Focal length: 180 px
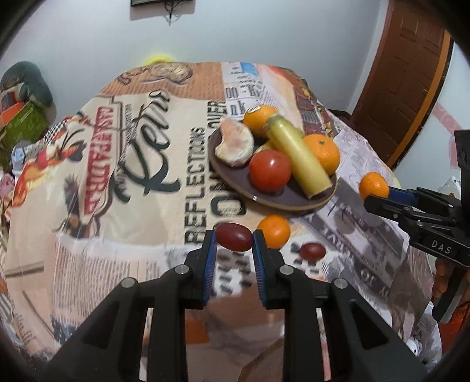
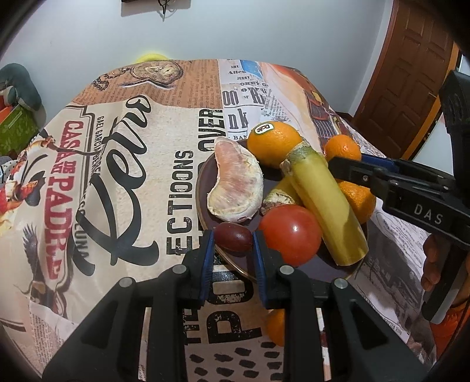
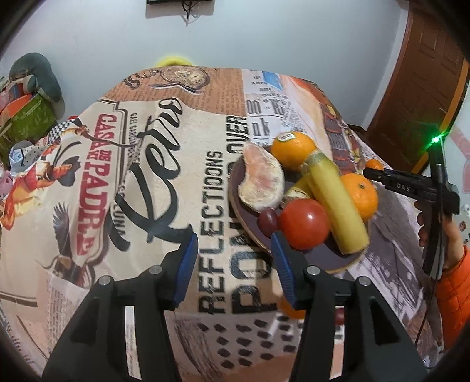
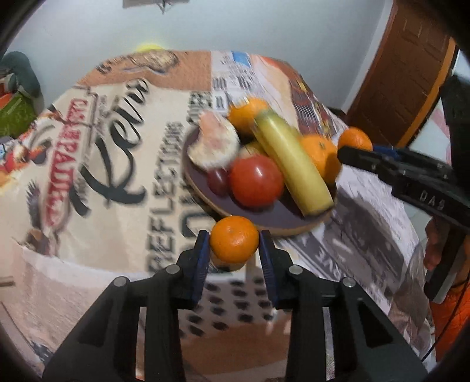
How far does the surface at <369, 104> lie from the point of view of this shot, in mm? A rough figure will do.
approximately 1432 mm
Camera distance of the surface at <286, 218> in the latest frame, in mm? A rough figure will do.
approximately 168 mm
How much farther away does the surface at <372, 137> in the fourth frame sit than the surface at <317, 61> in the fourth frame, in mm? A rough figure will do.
approximately 323 mm
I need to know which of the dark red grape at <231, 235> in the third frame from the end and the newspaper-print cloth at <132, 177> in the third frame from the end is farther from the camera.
the newspaper-print cloth
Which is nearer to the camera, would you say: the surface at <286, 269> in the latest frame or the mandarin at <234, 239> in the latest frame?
the surface at <286, 269> in the latest frame
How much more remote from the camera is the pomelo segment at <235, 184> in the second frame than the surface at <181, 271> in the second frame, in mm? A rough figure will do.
approximately 85 mm
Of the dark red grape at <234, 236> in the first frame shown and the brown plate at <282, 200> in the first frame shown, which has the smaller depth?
the dark red grape
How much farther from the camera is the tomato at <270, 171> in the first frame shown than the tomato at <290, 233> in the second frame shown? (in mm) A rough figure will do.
74 mm
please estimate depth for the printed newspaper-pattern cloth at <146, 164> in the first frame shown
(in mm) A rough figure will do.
approximately 225 mm
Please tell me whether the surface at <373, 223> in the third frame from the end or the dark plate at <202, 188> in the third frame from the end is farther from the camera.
the surface at <373, 223> in the third frame from the end
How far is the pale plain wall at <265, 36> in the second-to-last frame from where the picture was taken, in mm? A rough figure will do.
approximately 873 mm
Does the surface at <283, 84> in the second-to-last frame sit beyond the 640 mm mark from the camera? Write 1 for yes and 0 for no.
0
